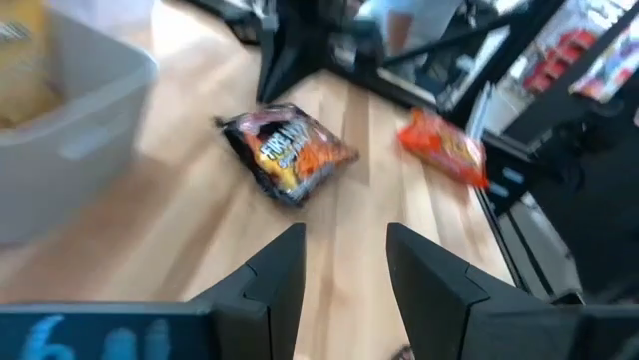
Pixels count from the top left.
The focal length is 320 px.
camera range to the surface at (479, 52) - 0.584 meters
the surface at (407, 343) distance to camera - 0.243 meters
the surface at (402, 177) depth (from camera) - 0.433 meters
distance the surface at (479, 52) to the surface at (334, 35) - 0.400 meters
